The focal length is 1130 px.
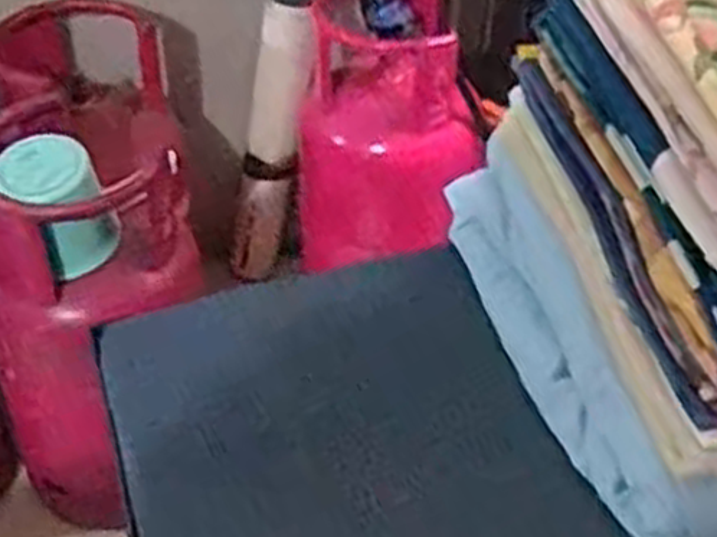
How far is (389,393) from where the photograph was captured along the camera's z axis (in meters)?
0.916

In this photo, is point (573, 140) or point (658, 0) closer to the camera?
point (658, 0)

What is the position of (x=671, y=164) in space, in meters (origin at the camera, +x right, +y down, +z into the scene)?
(0.187, -0.062, 0.687)

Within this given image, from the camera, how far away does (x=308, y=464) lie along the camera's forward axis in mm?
921

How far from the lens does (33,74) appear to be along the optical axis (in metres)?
1.603

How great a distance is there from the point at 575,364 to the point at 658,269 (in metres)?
0.107

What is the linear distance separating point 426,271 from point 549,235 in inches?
4.97

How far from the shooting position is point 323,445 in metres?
0.916

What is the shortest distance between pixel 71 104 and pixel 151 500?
824mm

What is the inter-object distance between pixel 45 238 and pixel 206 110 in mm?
945

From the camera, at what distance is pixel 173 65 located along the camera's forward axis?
6.687 ft

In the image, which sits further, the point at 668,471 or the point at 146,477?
the point at 146,477

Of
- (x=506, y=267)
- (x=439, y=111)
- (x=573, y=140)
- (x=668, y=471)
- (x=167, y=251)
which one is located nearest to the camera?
(x=668, y=471)

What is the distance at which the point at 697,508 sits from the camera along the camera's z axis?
2.262 feet

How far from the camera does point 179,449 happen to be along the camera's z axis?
91.7cm

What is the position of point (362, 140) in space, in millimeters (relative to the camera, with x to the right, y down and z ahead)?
(5, -204, 1803)

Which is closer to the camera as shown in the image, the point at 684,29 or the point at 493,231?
the point at 684,29

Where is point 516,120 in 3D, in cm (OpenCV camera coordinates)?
(11.9, -11.2, 86.4)

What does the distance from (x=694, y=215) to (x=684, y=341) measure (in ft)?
0.247

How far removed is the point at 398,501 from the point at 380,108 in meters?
0.949

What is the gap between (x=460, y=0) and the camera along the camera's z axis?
6.742ft

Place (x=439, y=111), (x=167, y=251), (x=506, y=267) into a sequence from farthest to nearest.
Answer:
(x=439, y=111) → (x=167, y=251) → (x=506, y=267)

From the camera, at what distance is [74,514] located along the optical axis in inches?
64.35
